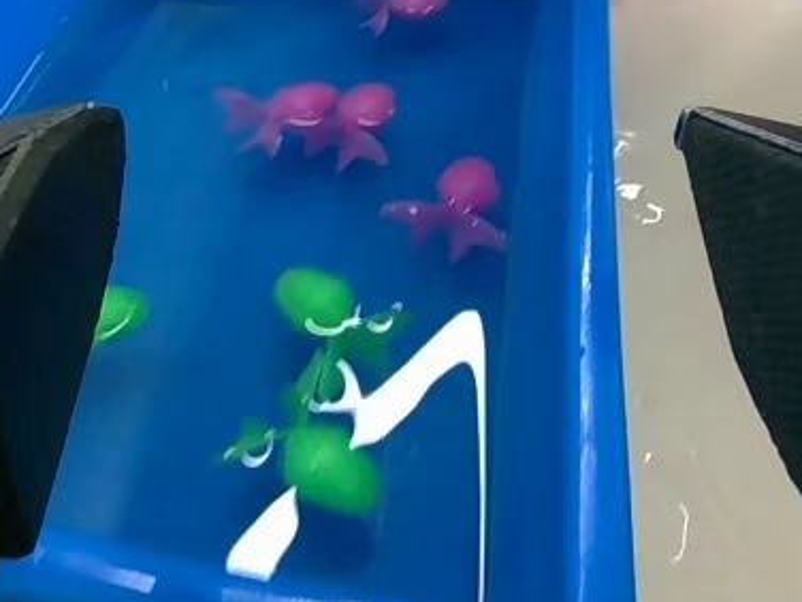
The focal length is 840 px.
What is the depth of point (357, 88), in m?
0.281
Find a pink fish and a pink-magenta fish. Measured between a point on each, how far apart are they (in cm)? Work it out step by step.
Pink fish: at (299, 107), depth ≈ 27.4 cm
Pink-magenta fish: at (365, 107), depth ≈ 27.2 cm
Gap across the image ≈ 2.2 cm
Depth gap = 27.4 - 27.2 = 0.2 cm
Total distance = √(gap across the image² + depth gap²) = √(2.2² + 0.2²) = 2.2 cm
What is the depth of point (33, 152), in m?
0.072
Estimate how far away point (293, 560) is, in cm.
18.0
